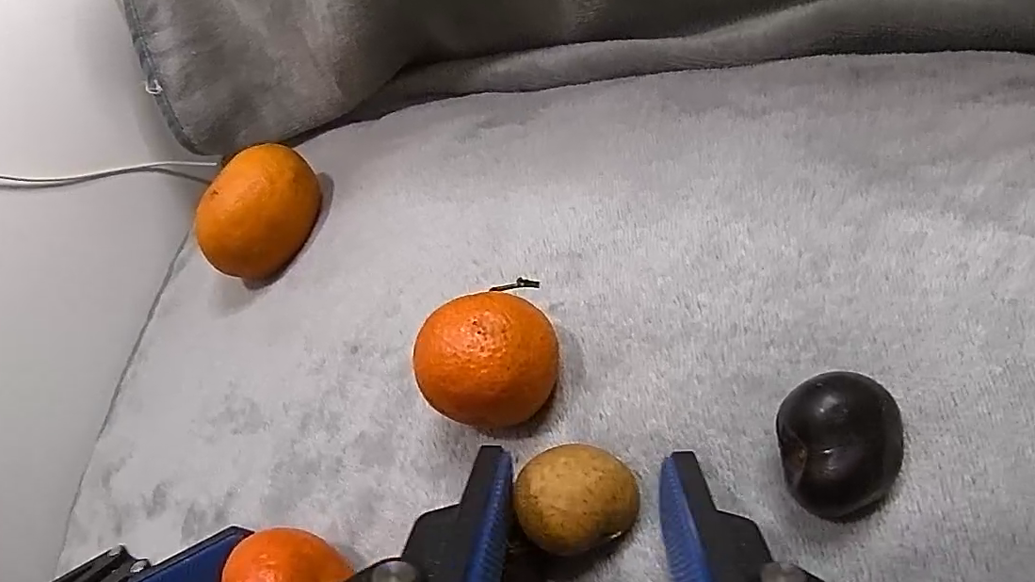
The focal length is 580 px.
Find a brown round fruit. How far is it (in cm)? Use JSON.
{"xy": [575, 498], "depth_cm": 11.3}
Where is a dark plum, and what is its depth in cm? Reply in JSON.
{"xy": [838, 443], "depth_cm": 9.4}
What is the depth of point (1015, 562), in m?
0.08
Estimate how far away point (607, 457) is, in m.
0.12
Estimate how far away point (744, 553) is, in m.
0.09
